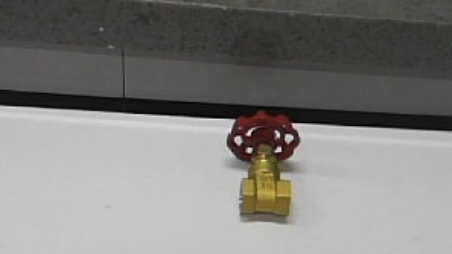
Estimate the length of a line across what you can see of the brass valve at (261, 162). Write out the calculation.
Real size ≈ 7.2 cm
Edge pixels: (260, 211), (264, 111)
Apparent size = √((264 − 260)² + (211 − 111)²) = 100 px
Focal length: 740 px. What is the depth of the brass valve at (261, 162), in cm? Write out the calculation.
Distance = focal length × real size ÷ apparent size = 740 × 7.2 ÷ 100 = 53.3 cm
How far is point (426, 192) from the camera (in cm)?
54.8
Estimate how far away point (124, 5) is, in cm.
53.1
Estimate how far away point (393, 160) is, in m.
0.576
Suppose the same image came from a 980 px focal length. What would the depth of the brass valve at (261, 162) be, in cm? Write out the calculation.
Distance = focal length × real size ÷ apparent size = 980 × 7.2 ÷ 100 = 70.6 cm
